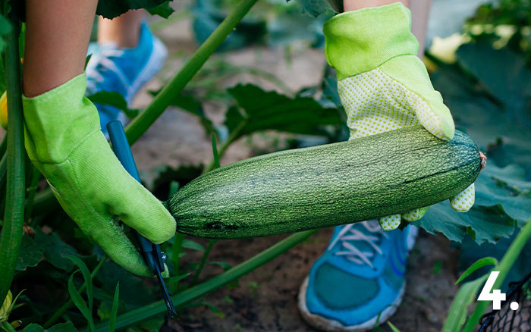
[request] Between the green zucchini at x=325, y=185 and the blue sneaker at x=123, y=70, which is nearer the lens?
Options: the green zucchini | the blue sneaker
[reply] the green zucchini
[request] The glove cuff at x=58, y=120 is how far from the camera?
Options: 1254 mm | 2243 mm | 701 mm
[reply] 701 mm
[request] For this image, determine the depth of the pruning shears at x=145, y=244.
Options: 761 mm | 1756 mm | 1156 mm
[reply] 761 mm
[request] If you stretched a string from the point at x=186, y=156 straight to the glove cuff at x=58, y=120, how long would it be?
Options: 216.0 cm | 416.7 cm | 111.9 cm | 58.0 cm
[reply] 58.0 cm
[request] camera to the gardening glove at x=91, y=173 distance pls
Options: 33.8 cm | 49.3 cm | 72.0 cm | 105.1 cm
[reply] 72.0 cm
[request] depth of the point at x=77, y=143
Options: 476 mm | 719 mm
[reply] 719 mm
